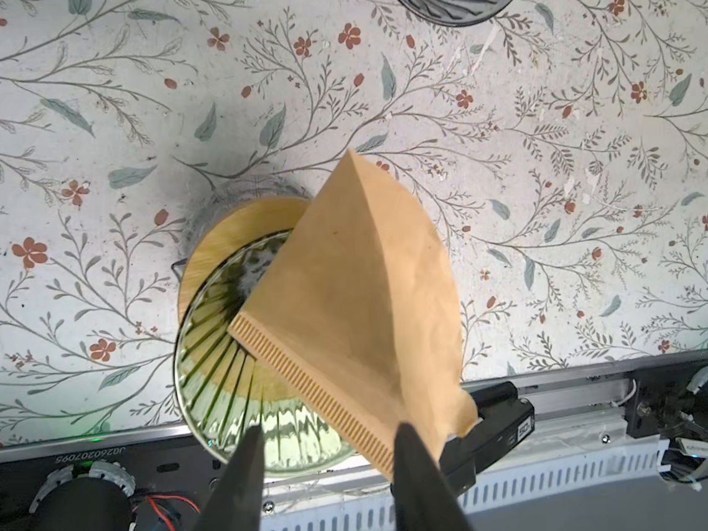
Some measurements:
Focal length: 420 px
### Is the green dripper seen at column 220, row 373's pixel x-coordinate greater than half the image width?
no

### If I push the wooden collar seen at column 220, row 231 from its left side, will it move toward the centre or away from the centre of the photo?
toward the centre

